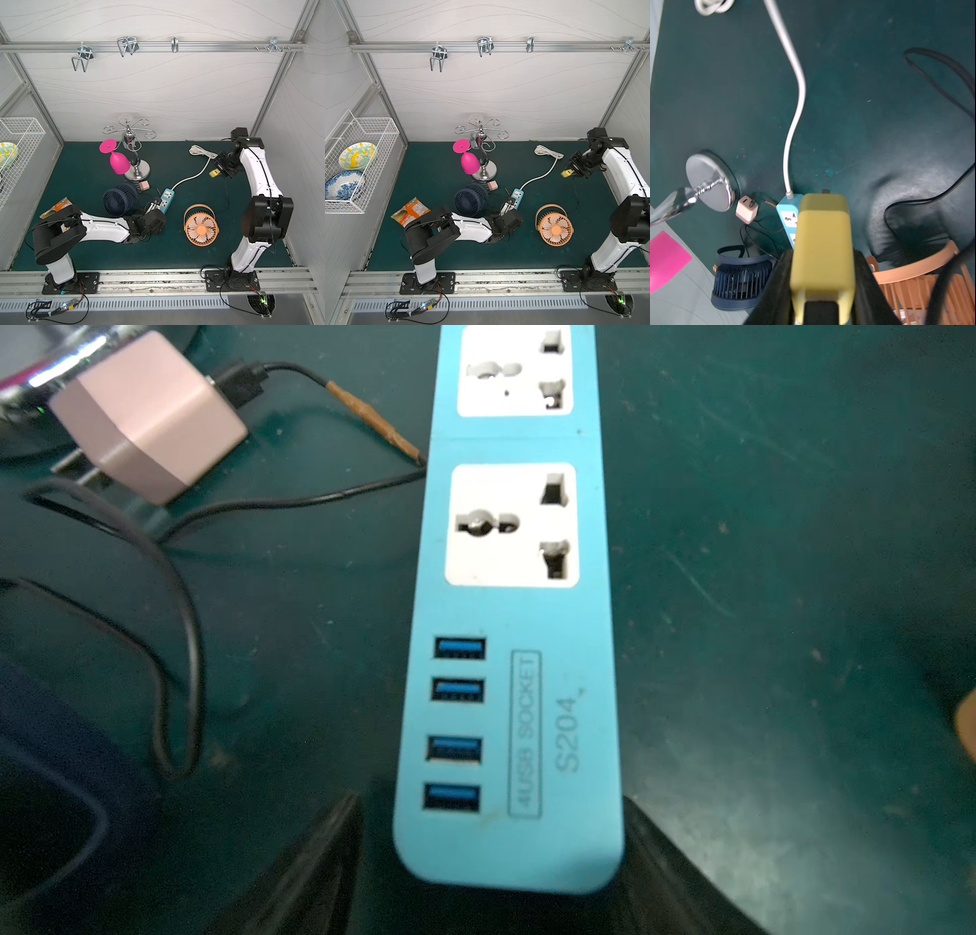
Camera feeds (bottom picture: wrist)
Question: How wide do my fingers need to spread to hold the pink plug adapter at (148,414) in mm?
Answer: 47 mm

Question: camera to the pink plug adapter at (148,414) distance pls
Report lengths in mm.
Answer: 120 mm

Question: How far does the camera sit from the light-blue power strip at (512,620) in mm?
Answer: 80 mm

